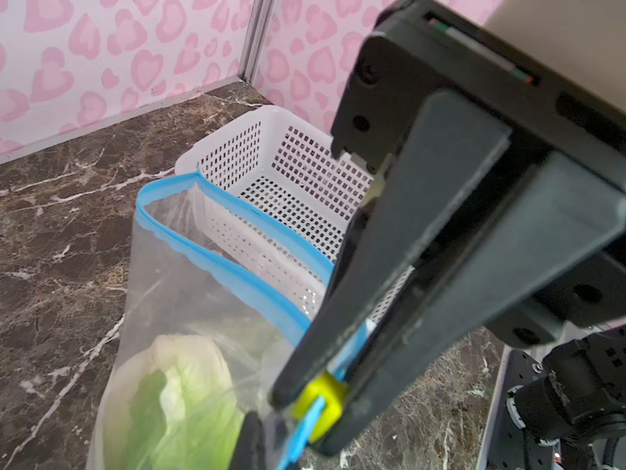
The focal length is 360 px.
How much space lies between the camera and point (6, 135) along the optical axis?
0.472 metres

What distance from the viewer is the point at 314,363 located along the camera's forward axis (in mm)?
81

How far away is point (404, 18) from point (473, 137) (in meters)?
0.038

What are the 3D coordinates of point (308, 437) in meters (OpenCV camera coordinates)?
(-0.002, 0.040, 0.079)

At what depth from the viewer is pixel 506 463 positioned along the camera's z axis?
490 mm

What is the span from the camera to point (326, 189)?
636mm

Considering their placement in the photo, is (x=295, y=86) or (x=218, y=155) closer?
(x=218, y=155)

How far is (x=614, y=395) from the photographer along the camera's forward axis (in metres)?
0.413

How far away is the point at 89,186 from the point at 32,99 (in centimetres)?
15.0

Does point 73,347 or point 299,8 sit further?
point 299,8

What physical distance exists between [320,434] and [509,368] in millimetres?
601

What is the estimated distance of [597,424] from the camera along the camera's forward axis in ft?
1.436

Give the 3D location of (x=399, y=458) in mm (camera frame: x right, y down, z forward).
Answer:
(95, 241, 445)

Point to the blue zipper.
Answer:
[233, 266]

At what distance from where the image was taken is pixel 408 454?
0.452 m

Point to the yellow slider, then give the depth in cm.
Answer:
[319, 401], 7.8 cm

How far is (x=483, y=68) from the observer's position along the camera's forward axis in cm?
9.8

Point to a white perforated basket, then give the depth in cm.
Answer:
(261, 154), 62.6 cm

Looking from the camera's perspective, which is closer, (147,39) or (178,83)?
(147,39)

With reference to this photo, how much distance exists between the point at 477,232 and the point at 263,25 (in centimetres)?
85.0
